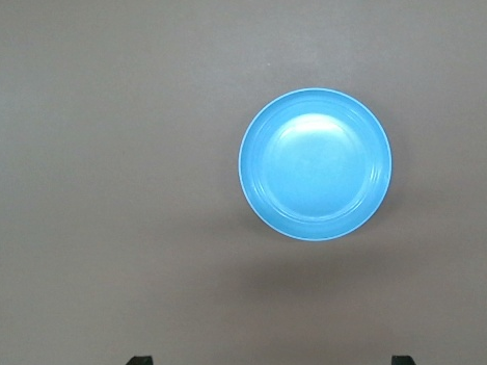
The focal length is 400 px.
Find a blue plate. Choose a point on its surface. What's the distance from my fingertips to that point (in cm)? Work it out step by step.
Where the fingertips would meet: at (273, 364), depth ~ 16.4 cm
Blue plate: at (315, 150), depth ~ 53.4 cm
Ahead = object depth - fingertip depth = 53.4 - 16.4 = 37.0 cm
Right of the fingertips ~ 3.1 cm
Down from the fingertips ~ -14.5 cm
Total distance = sqrt(ahead**2 + right**2 + down**2) = sqrt(37.0**2 + 3.1**2 + (-14.5)**2) = 39.9 cm
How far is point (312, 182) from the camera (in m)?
0.54
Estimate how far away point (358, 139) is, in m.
0.53
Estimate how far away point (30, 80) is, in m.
0.52
